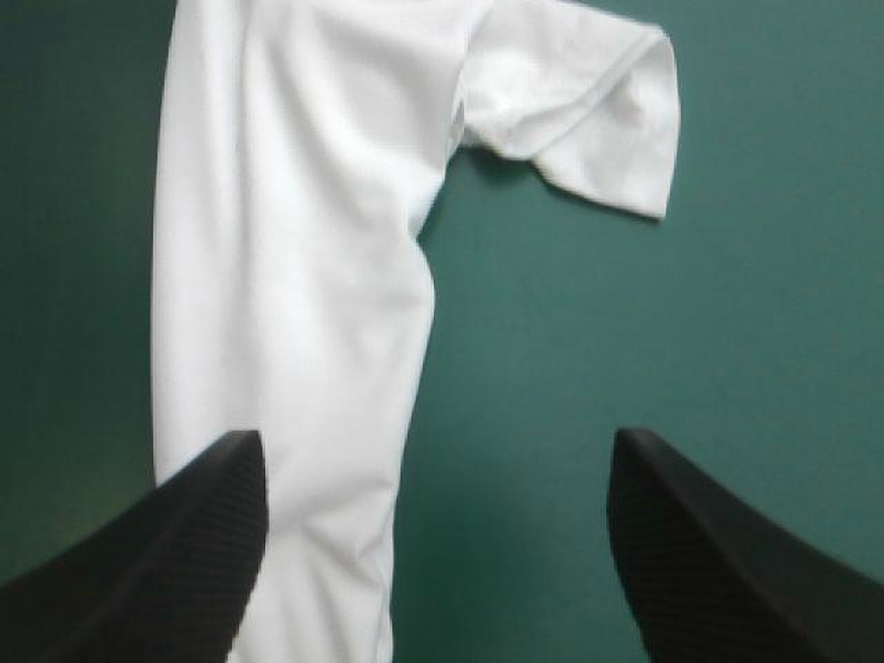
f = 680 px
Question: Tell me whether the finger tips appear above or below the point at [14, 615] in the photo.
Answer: In the photo, the finger tips are above the point at [14, 615].

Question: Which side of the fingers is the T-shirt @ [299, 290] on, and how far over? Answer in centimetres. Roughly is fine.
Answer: About 6 centimetres left, I think.

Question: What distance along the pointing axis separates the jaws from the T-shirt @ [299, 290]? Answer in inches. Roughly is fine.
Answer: 6 inches or so.

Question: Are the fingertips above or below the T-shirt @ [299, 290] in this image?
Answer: In the image, the fingertips are below the T-shirt @ [299, 290].

